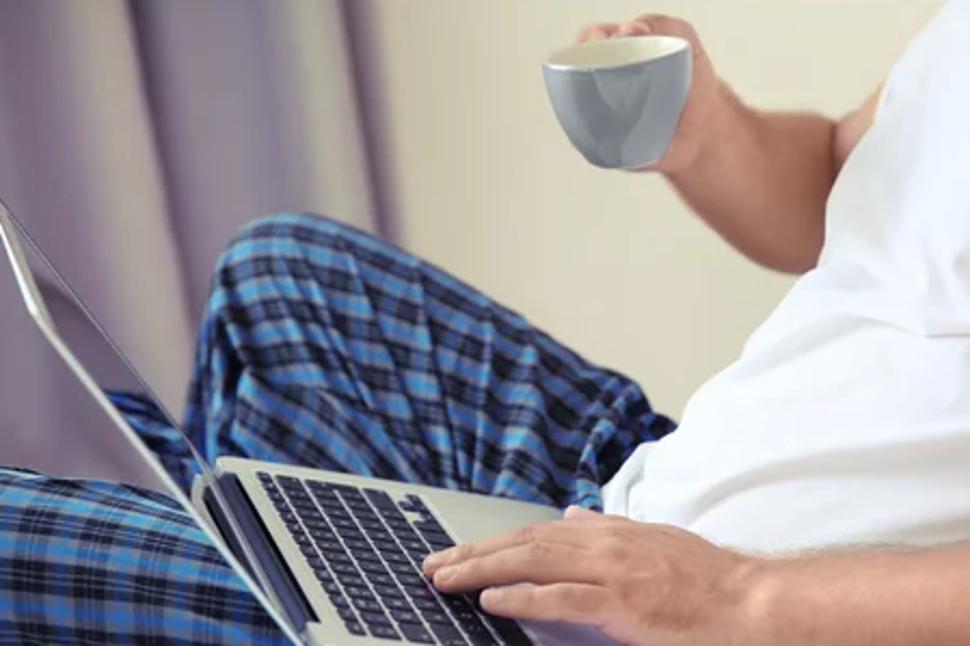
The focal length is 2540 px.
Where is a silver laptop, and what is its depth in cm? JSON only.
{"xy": [342, 534], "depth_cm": 149.9}
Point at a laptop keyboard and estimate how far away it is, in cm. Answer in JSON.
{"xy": [385, 567], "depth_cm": 145.7}
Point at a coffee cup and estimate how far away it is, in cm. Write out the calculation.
Position in the image: (621, 96)
Endpoints: (554, 111), (690, 78)
Span in the image = sqrt((690 - 554)**2 + (111 - 78)**2) = 140 px
True span ~ 8.6 cm
Depth = focal length * true span / span in the image = 2540 * 8.6 / 140 = 156.0 cm
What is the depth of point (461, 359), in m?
1.800
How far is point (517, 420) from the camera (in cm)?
177.2
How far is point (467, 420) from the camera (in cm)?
178.6
